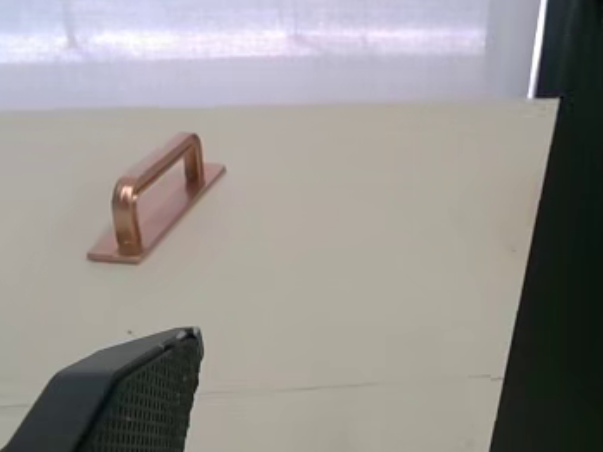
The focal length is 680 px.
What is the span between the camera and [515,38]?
2.314 feet

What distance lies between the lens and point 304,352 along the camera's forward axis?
0.873 ft

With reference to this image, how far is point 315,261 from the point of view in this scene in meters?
0.34

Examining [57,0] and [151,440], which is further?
[57,0]

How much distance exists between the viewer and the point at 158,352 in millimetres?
89

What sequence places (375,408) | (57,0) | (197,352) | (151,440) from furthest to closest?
(57,0)
(375,408)
(197,352)
(151,440)

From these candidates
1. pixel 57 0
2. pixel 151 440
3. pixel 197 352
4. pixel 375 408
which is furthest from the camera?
pixel 57 0

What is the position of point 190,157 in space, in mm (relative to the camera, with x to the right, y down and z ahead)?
(-65, -39, 419)

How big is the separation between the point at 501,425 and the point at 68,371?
0.194 ft

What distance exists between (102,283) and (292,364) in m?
0.11

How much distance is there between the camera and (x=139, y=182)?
1.170 ft

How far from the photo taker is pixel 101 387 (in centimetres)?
7.4

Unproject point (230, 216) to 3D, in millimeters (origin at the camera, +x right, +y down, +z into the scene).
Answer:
(-39, -4, 388)

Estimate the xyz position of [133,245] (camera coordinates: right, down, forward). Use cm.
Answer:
(-8.1, 1.1, 34.6)

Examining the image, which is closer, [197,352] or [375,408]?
[197,352]

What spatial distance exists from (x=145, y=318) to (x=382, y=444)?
4.92 inches

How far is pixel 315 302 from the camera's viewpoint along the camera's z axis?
0.30 metres

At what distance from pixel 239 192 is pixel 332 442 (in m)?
0.23

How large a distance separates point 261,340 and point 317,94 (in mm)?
479

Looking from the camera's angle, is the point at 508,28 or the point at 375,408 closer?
the point at 375,408

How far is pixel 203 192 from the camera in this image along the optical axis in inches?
16.45

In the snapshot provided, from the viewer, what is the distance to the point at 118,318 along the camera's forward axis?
0.29 metres

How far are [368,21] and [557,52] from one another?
201 millimetres
